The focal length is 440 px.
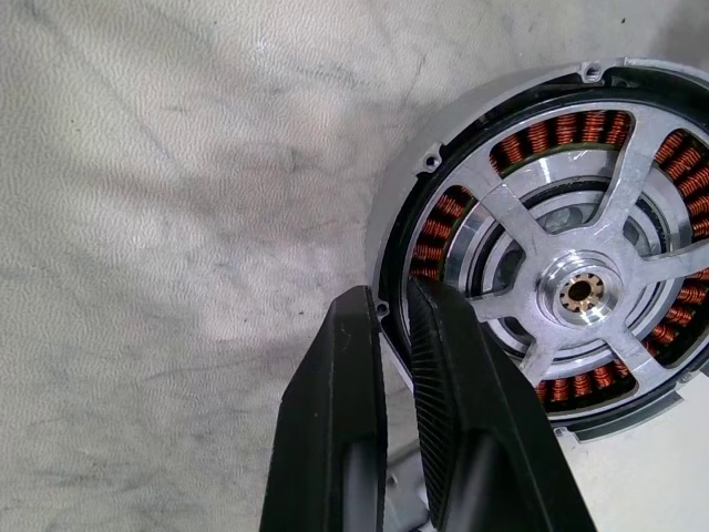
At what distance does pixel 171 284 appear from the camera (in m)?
0.124

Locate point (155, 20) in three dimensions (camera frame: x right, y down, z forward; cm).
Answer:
(-4.6, -5.8, 10.3)

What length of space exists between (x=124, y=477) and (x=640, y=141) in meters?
0.172

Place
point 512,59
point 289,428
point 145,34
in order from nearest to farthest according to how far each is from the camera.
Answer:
point 289,428
point 145,34
point 512,59

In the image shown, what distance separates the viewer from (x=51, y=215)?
11.0cm

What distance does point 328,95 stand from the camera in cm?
11.9

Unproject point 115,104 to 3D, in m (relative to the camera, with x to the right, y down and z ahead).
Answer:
(-0.057, -0.039, 0.106)

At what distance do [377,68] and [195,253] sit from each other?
0.072 m

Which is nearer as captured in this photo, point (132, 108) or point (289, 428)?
point (289, 428)

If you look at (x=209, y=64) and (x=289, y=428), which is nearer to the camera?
(x=289, y=428)

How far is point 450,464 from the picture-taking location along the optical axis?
6.2 cm

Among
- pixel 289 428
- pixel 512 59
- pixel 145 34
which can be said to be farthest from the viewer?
pixel 512 59

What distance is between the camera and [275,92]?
115 millimetres

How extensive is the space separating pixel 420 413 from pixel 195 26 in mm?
103

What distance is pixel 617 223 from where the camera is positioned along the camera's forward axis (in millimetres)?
105

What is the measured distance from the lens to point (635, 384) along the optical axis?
0.120 meters

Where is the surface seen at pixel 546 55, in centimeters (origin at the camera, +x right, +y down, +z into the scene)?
(6.1, -6.5, 13.4)

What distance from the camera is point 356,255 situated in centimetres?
13.8

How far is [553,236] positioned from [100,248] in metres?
0.116

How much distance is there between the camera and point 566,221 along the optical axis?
109 mm

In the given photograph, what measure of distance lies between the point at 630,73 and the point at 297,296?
0.103m

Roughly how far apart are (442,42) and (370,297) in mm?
81

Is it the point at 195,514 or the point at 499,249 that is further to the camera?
the point at 195,514
